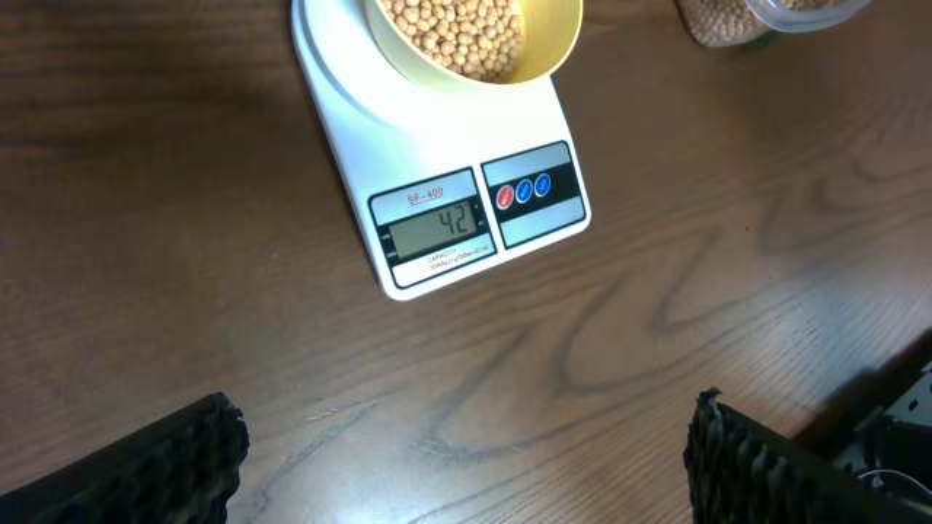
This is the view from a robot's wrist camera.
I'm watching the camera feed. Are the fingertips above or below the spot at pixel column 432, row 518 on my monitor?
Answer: Above
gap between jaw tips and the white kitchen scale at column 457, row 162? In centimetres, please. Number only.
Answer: 20.9
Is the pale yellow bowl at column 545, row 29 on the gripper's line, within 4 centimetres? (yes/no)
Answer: No
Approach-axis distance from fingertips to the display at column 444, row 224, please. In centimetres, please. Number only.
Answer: 18.9
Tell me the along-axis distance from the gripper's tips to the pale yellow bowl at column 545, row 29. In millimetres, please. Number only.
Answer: 229
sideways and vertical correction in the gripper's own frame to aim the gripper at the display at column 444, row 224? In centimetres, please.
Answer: 1.5 to the left; 3.1 down
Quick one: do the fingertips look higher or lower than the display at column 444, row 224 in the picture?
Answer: Lower
